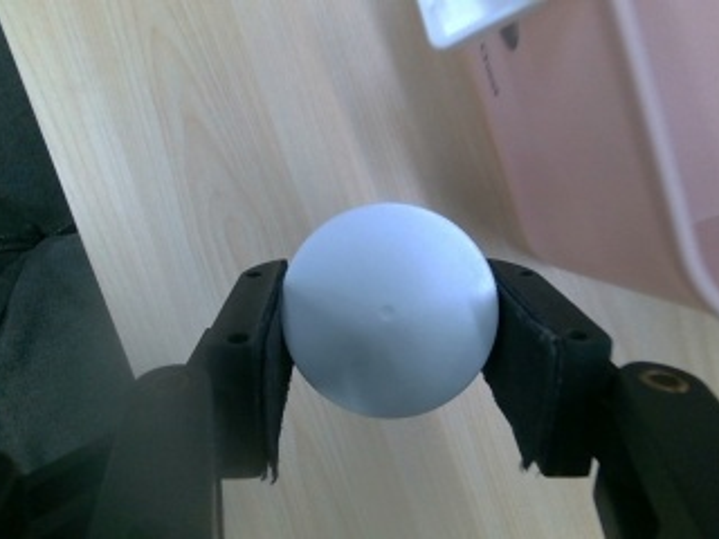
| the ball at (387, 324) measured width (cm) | 4 |
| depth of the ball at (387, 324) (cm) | 8 |
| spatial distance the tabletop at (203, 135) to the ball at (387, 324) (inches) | 7 |
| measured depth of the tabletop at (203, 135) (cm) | 23 |
